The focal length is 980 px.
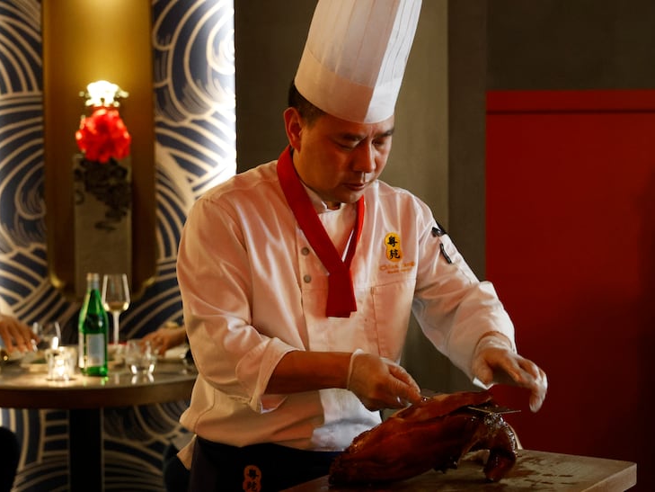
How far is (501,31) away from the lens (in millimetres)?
4599

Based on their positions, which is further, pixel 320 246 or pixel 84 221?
pixel 84 221

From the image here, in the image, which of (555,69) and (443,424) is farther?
(555,69)

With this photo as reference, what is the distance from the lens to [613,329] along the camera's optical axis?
3.98 metres

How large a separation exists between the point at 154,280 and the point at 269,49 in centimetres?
225

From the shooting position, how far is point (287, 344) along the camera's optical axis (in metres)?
1.84

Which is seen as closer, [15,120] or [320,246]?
[320,246]

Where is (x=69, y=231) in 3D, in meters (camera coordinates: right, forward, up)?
(-1.35, 5.14, 0.08)

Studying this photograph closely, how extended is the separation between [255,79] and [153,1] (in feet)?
6.87

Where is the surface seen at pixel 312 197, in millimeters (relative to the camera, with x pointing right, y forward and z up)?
(-31, 1986, 98)

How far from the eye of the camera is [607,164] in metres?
3.97

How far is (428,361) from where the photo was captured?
10.1 feet

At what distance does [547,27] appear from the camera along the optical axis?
4.59 m

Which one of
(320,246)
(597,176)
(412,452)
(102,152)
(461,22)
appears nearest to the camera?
(412,452)

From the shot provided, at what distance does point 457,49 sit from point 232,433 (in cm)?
157

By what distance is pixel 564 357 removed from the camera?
3.99 meters

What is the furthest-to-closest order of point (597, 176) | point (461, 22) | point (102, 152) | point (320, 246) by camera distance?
point (102, 152) > point (597, 176) > point (461, 22) > point (320, 246)

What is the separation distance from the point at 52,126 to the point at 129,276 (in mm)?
877

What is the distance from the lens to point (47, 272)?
5.13 meters

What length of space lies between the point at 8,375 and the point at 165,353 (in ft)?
1.97

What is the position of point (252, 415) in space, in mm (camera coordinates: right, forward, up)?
(-145, 1887, -326)

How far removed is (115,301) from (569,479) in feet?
8.53

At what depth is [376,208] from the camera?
2.07 meters
